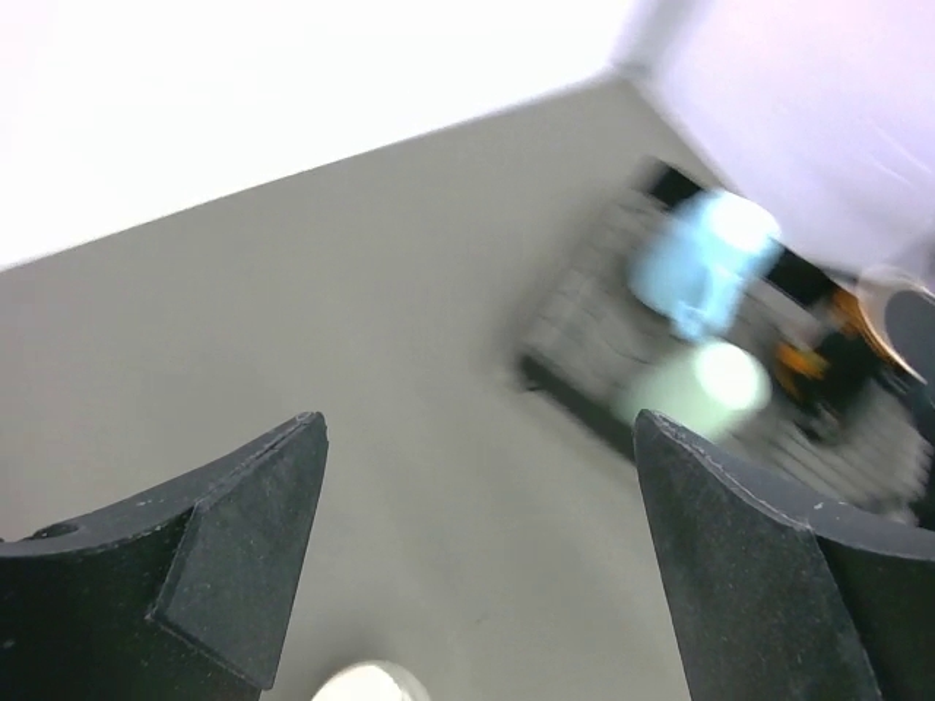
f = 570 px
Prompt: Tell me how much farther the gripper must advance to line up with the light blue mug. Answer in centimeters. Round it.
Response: approx. 30 centimetres

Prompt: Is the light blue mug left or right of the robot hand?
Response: right

